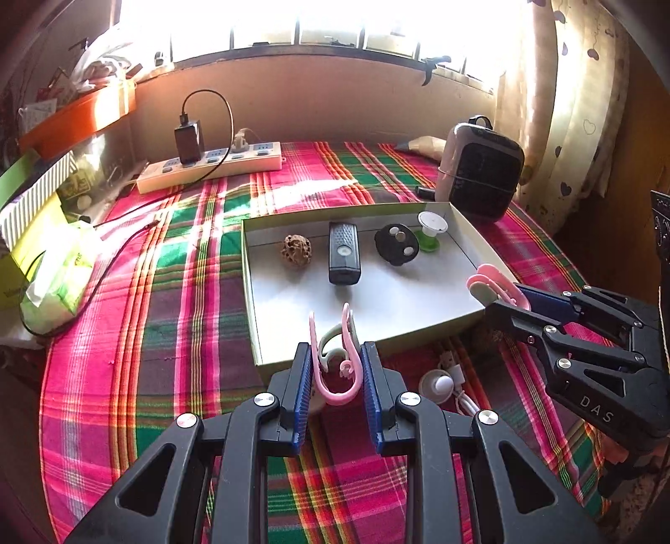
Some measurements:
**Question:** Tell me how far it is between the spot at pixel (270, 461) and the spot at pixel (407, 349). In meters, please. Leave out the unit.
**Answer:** 0.128

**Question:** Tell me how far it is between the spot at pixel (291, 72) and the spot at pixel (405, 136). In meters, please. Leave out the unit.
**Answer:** 0.323

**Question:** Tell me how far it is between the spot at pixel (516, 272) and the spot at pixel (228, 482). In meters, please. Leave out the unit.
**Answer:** 0.348

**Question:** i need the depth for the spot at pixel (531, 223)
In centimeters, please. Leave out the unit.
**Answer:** 36.7

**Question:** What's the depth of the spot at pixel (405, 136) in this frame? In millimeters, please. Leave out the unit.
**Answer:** 560

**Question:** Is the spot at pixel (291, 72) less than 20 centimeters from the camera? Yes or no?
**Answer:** no

